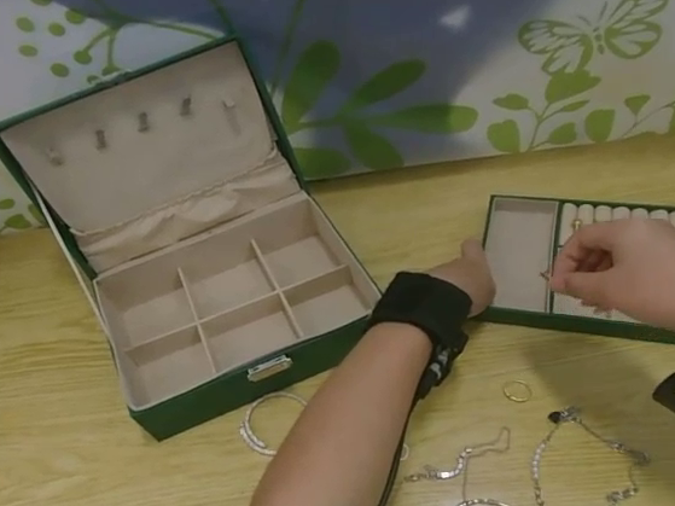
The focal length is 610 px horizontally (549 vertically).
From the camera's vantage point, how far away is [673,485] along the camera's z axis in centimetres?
42.0

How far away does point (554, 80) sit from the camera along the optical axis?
22.86 inches

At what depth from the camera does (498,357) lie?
1.671ft

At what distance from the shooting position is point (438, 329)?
1.371 feet

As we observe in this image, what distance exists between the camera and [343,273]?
578 mm

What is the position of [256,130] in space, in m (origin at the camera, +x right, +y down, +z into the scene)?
(-0.075, -0.125, 0.578)

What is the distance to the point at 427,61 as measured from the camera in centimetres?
57.1

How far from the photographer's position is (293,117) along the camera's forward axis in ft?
2.00

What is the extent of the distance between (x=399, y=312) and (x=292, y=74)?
11.36 inches

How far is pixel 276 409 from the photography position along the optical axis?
1.634 feet

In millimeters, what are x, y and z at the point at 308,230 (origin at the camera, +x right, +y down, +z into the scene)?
(-30, -25, 632)

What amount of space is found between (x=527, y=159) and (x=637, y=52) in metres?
0.18

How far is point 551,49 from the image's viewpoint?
0.54 m

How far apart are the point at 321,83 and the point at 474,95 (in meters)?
0.15

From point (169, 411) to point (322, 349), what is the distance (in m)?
0.14

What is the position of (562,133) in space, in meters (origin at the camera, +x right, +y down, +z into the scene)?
(0.231, -0.134, 0.642)
